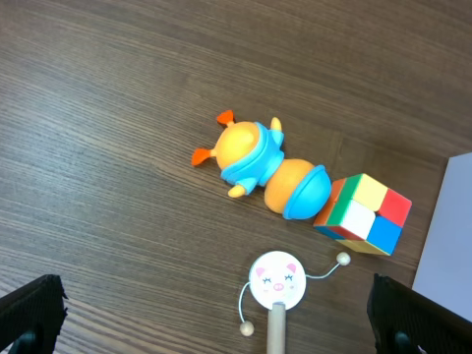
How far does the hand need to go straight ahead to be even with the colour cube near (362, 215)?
0.144 metres

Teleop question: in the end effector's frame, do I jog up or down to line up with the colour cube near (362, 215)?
down

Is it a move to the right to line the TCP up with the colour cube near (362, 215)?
yes

